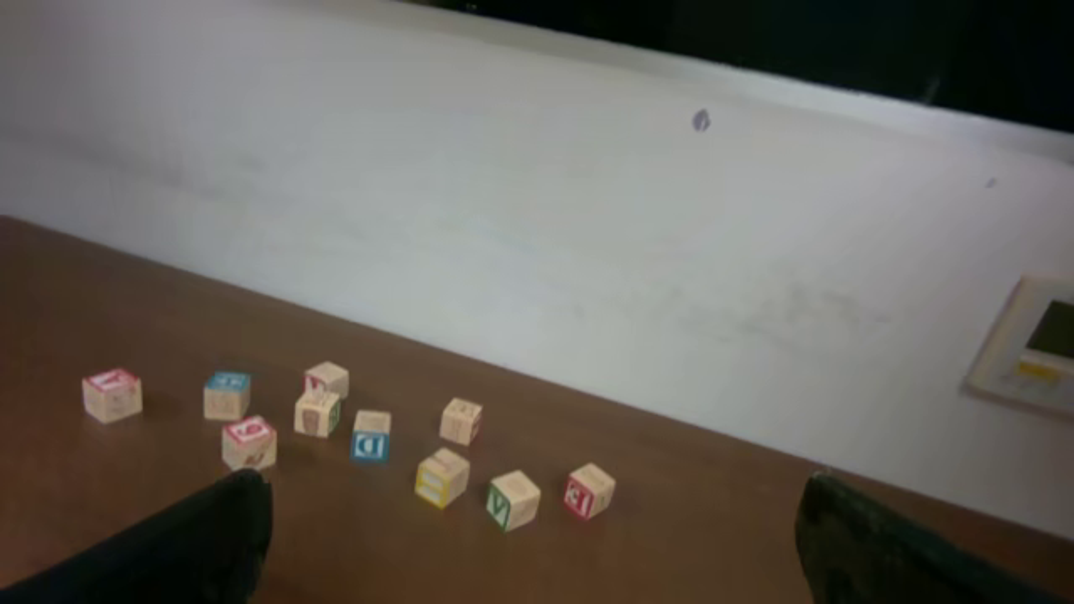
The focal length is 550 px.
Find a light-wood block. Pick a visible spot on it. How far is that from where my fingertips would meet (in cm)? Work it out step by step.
Where the fingertips would meet: at (531, 500), depth ≈ 9.5 cm
Light-wood block: at (512, 504), depth ≈ 41.8 cm
Forward = object depth − fingertip depth = 41.8 − 9.5 = 32.3 cm
Right of the fingertips ≈ -1.5 cm
Down from the fingertips ≈ 12.2 cm
Straight-line distance = √(forward² + right² + down²) = √(32.3² + (-1.5)² + 12.2²) = 34.6 cm
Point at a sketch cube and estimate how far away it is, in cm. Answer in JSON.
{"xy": [229, 385], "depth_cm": 48.0}
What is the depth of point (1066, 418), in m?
0.565
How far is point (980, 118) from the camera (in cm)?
50.9
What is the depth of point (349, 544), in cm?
38.6
